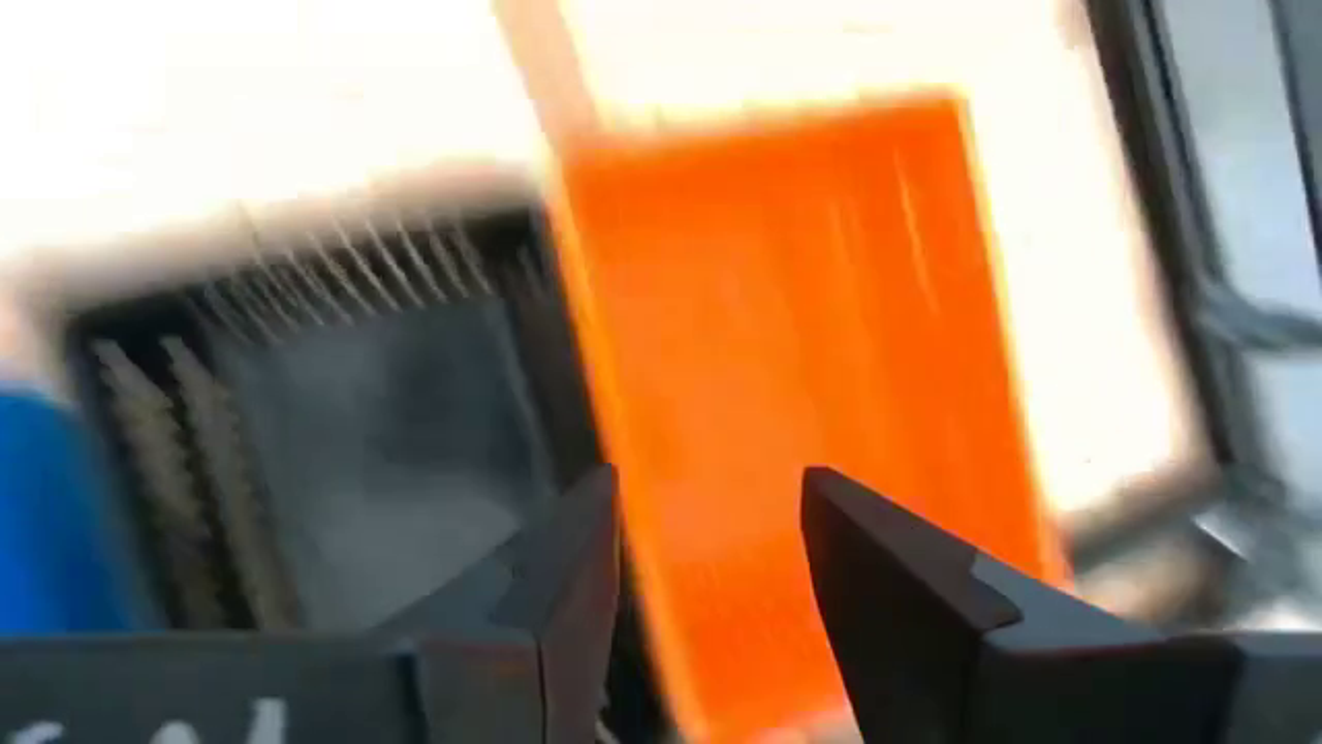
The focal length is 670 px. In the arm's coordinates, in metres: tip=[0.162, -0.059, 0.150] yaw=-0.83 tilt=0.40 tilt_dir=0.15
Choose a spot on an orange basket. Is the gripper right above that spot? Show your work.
Orange basket: pixel (773, 249)
Where the gripper would land: (606, 422)
Error right in the image ≈ 0.060 m
Error up in the image ≈ 0.060 m
Image right, in the arm's axes = (cos(yaw), sin(yaw)) = (cos(-0.83), sin(-0.83)) = (0.675, -0.738)
Image up, in the arm's axes = (-sin(yaw), cos(yaw)) = (0.738, 0.675)
Move = error right × image right + error up × image up = 0.060 × (0.675, -0.738) + 0.060 × (0.738, 0.675) = (0.085, -0.004) m
Target = tip + move = (0.162, -0.059) + (0.085, -0.004) = (0.247, -0.063) m
Length of the move = √(0.085² + (-0.004)²) = 0.085 m
Lined up (within 0.02 m)? 0.085 ≥ 0.02, so no
